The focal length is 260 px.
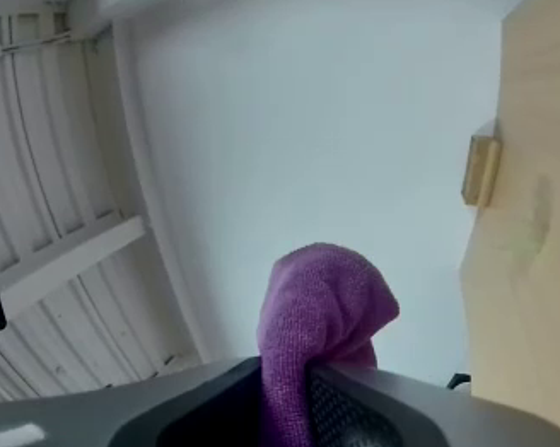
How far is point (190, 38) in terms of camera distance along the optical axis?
1050 mm

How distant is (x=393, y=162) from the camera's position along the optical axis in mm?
921

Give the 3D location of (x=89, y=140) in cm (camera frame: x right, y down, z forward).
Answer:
(-121.3, -53.2, 141.9)

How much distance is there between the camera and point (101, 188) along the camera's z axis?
1550 mm

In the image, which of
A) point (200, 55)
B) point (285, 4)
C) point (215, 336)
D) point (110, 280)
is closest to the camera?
point (285, 4)

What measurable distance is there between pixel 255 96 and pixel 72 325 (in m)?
1.819

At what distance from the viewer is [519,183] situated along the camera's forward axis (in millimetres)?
506

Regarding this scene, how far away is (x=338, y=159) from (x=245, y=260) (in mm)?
800

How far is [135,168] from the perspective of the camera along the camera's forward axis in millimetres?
1410

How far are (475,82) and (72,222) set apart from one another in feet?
7.010

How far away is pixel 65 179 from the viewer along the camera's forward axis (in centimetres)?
132.7

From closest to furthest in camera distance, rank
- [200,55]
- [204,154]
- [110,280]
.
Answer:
[200,55] < [204,154] < [110,280]

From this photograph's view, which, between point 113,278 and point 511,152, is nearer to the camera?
point 511,152

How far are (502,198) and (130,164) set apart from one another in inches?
69.28

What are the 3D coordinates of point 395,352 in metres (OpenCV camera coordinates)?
(0.652, 0.732, 1.302)

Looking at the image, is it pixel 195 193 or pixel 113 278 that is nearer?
pixel 195 193

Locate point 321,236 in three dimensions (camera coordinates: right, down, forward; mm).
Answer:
(195, 59, 1197)

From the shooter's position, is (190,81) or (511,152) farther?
(190,81)

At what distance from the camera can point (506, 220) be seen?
1.871ft

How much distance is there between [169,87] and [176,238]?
93.6 centimetres

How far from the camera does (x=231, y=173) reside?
127.3 centimetres

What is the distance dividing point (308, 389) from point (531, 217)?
642 mm

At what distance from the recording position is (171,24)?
1.055 meters
